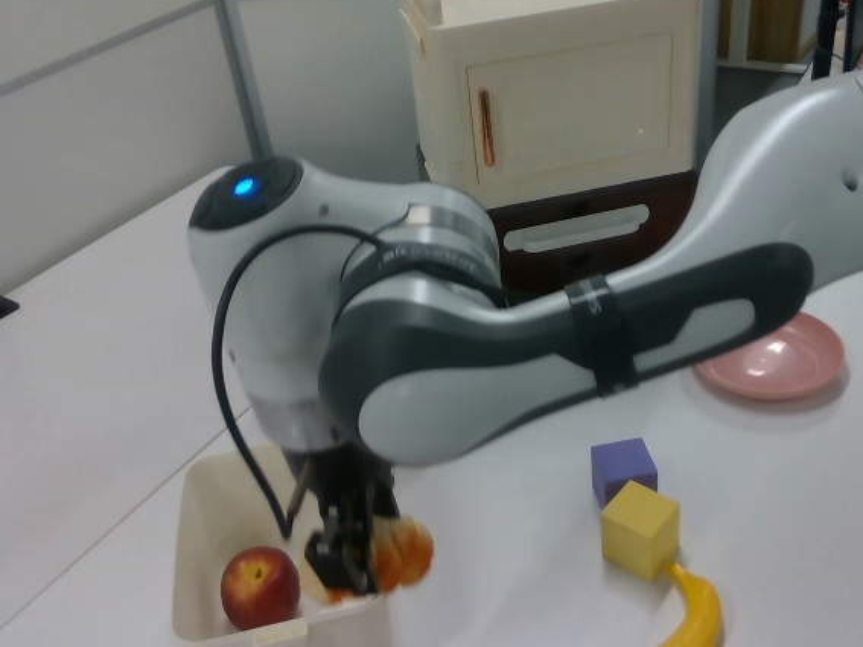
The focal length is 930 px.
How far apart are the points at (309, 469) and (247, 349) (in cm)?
12.0
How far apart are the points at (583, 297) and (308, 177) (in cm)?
17.3
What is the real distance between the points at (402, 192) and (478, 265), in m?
0.07
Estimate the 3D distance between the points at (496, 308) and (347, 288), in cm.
8.3
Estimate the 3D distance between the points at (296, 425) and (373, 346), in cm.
15.7
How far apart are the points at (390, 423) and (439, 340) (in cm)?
4.9
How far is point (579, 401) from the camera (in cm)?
48.6
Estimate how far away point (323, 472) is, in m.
0.63
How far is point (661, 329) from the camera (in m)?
0.46
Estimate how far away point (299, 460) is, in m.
0.62
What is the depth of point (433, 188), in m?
0.56
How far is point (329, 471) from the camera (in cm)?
62.5
